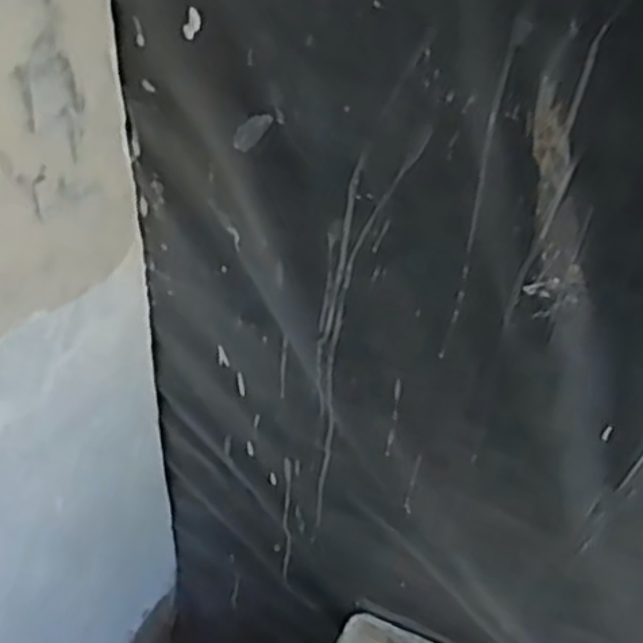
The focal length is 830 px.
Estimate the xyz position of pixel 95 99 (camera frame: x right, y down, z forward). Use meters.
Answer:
(-0.179, -0.172, 0.677)

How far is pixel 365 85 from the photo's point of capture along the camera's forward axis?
2.004 feet

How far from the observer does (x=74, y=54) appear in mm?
642

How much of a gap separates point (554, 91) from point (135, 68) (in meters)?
0.33

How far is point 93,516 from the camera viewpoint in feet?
3.01

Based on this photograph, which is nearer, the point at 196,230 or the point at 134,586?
the point at 196,230

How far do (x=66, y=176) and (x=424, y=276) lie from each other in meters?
0.30

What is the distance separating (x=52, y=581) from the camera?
0.89 meters

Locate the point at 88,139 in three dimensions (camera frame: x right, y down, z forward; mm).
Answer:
(-187, -143, 685)

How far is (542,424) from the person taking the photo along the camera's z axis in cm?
71.3

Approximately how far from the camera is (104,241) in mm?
749

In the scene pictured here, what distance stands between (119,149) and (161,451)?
0.41 metres

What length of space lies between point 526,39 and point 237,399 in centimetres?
49.2

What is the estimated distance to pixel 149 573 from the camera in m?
1.11

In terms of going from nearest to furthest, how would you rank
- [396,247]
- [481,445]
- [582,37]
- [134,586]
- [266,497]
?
[582,37] → [396,247] → [481,445] → [266,497] → [134,586]

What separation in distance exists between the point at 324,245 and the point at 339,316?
0.07 m

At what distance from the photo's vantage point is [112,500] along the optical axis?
3.103ft

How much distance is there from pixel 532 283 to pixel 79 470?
0.51 metres

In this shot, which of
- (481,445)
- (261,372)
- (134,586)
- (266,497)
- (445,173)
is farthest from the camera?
(134,586)

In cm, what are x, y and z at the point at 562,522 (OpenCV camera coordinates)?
(22.4, 18.7, 76.0)

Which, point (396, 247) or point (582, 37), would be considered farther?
point (396, 247)

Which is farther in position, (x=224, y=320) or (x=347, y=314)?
(x=224, y=320)

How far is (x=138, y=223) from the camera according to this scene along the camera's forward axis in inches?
31.10
